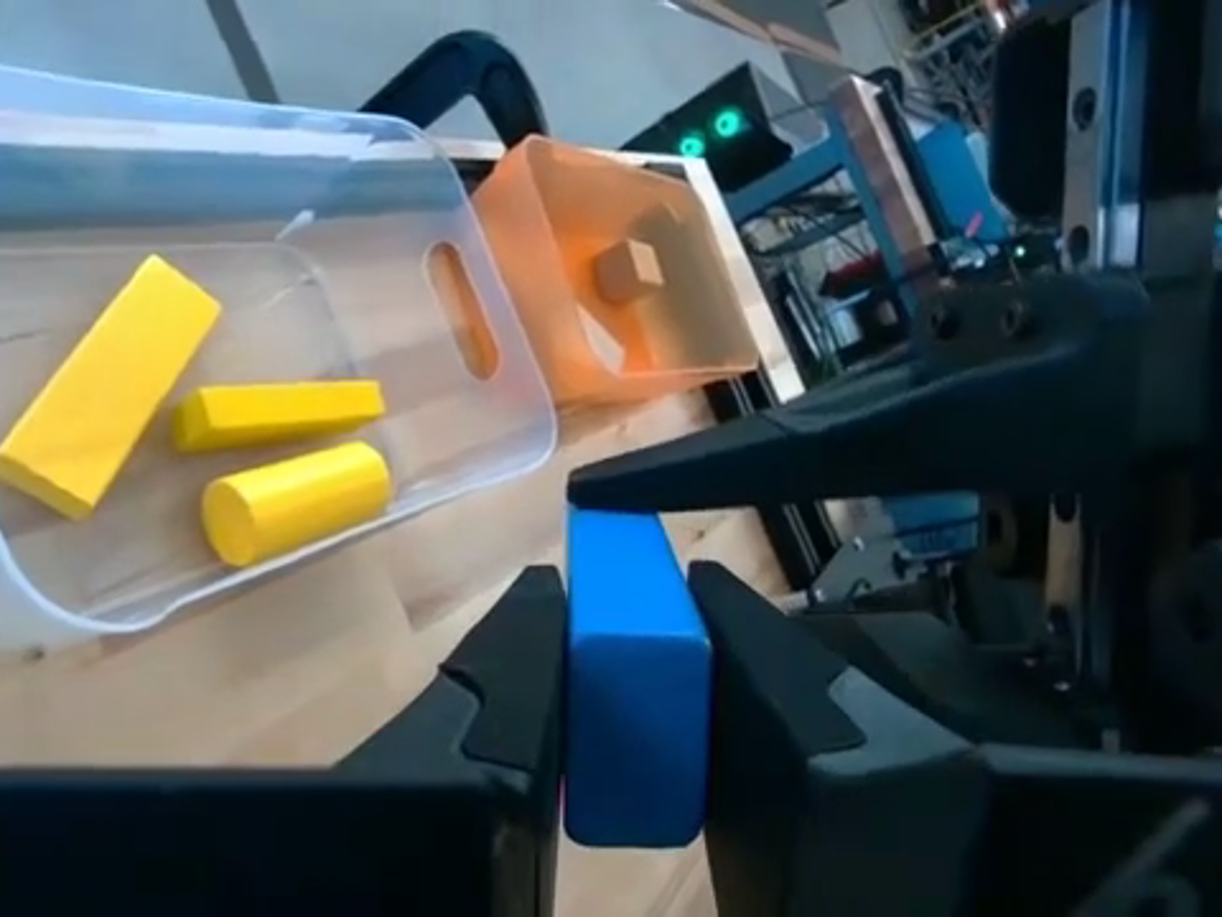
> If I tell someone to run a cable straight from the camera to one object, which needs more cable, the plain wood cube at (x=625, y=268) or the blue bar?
The plain wood cube.
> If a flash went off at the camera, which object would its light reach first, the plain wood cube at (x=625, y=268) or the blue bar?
The blue bar.
